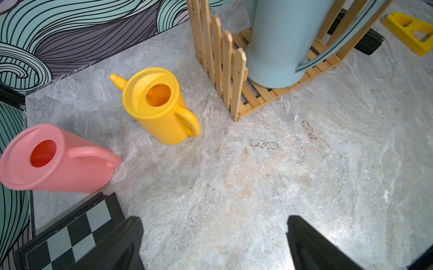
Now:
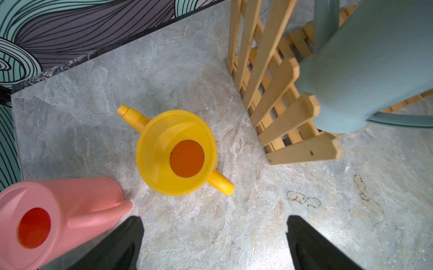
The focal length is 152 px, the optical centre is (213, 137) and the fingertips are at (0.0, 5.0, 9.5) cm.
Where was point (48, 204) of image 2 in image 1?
[55, 136]
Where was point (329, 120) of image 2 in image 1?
[270, 75]
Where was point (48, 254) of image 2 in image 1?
[52, 170]
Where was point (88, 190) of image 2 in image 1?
[85, 140]
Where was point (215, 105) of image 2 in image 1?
[189, 85]
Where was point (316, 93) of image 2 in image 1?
[256, 58]
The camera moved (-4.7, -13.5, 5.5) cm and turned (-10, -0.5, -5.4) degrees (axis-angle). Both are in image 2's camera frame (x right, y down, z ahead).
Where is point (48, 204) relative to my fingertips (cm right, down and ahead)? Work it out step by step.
Match in image 1: (55, 136)
Lens distortion: small
Corrected for the turn = (55, 136) rotated by (10, 0.5, 5.4) degrees = (56, 94)
Disparity in y = 94 − 204 = -110 px
Pixels from centre = 94 − 137 = -43 px
Depth = (focal length × move down − pixels from centre × move ahead) / disparity = (152 × (-13.5) − (-43) × 5.5) / (-110) = (-2052 − (-236.5)) / (-110) = -1815.5 / (-110) = 16.5 cm
Right of the camera ≈ -18.1 cm
Down from the camera ≈ 6.9 cm
Offset = (right, down, depth) − fingertips = (-18.1, 6.9, 16.5) − (0.0, 5.0, 9.5) = (-18.1, 1.9, 7.0) cm
Is that point where the fingertips would close? no
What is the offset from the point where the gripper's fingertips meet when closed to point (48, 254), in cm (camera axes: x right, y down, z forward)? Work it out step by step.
Match in image 1: (52, 170)
Lens distortion: small
Corrected for the turn = (52, 170) rotated by (10, 0.5, 5.4) degrees = (56, 128)
Disparity in y = 128 − 254 = -126 px
Pixels from centre = 128 − 137 = -9 px
Depth = (focal length × move down − pixels from centre × move ahead) / disparity = (152 × (-13.5) − (-9) × 5.5) / (-126) = (-2052 − (-49.5)) / (-126) = -2002.5 / (-126) = 15.9 cm
Right of the camera ≈ -17.4 cm
Down from the camera ≈ 11.6 cm
Offset = (right, down, depth) − fingertips = (-17.4, 11.6, 15.9) − (0.0, 5.0, 9.5) = (-17.4, 6.6, 6.4) cm
Is that point where the fingertips would close? no
